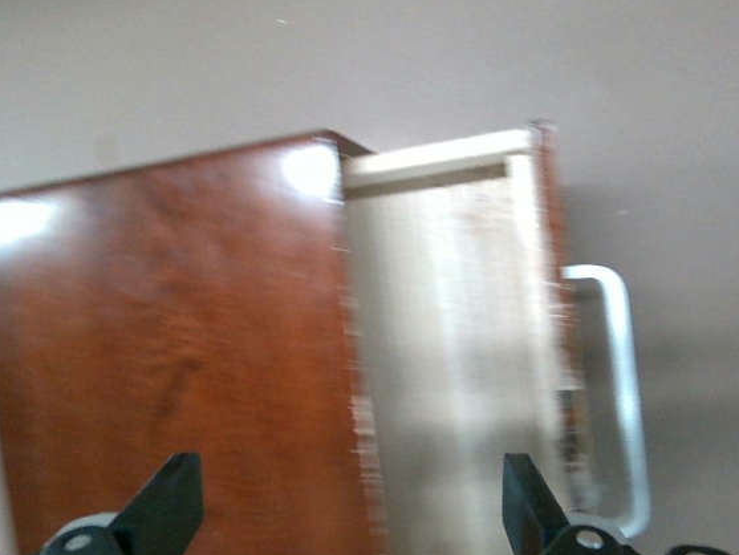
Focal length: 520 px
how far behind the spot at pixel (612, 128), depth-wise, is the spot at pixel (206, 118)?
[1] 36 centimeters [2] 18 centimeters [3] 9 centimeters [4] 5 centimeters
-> 3
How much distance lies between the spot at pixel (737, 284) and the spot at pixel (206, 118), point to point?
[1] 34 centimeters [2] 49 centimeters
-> 2
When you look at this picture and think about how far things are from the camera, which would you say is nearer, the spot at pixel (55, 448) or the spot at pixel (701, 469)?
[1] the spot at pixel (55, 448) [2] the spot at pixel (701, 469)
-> 1
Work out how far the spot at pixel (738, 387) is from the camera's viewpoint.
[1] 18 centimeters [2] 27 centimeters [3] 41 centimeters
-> 3
